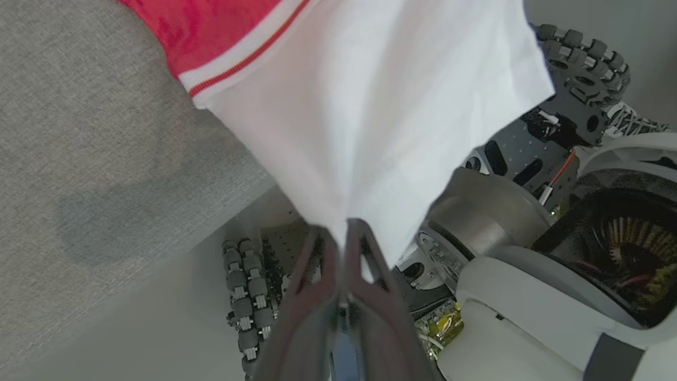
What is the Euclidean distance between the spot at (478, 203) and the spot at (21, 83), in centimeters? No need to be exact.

roughly 40 centimeters

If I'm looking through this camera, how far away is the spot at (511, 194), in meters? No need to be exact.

The spot at (511, 194) sits about 0.43 meters away.

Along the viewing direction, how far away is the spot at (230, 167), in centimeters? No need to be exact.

It's about 23 centimeters away.

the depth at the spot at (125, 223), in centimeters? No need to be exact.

21 centimeters or so.

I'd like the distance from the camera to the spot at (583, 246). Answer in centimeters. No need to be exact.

Close to 33 centimeters.

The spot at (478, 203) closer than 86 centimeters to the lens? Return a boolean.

True

